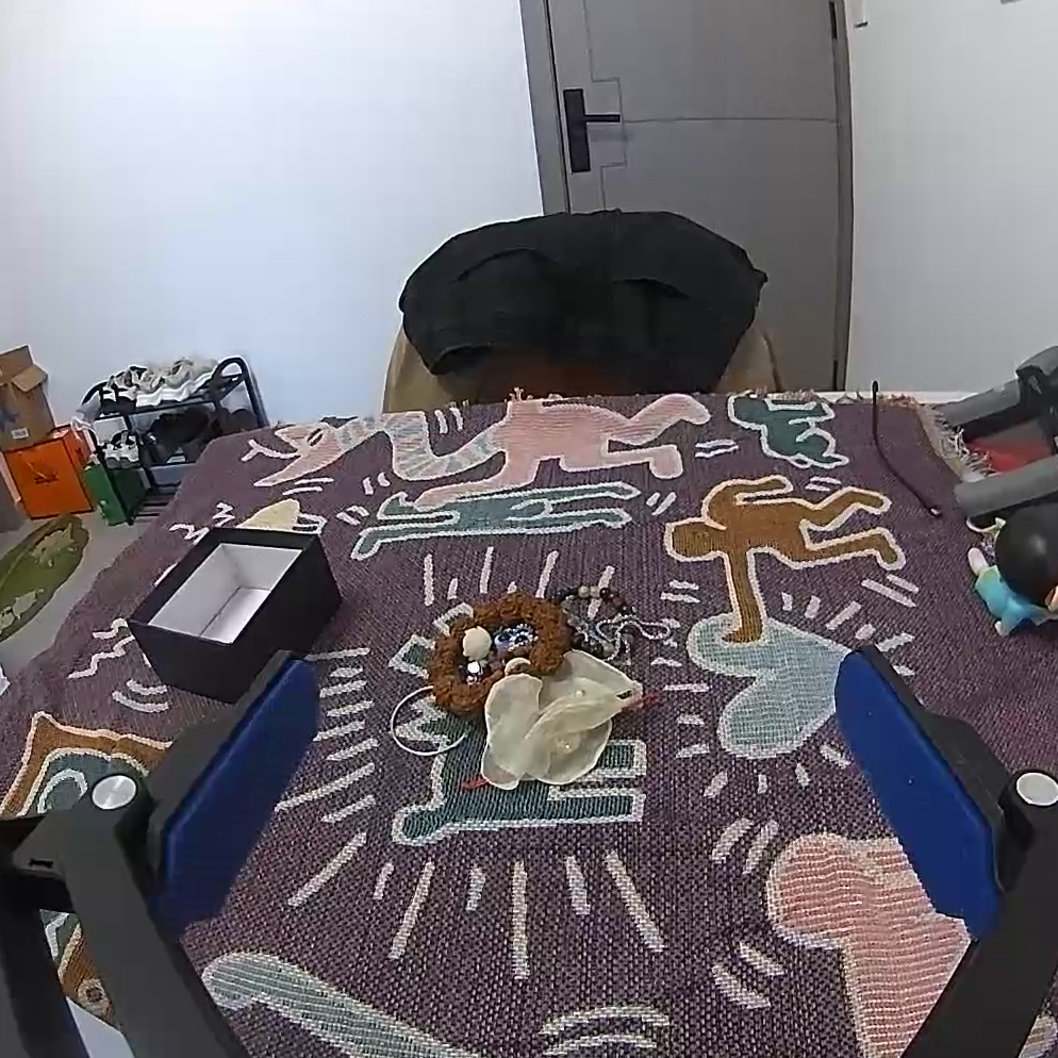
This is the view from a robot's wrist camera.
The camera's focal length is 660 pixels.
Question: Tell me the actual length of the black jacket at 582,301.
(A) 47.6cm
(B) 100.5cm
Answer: A

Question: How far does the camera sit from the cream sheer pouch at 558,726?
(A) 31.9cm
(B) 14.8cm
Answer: A

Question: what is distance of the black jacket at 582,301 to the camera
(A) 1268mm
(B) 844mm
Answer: B

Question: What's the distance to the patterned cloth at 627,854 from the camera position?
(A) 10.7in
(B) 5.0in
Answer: A

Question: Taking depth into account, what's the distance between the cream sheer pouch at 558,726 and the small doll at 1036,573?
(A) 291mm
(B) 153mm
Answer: A

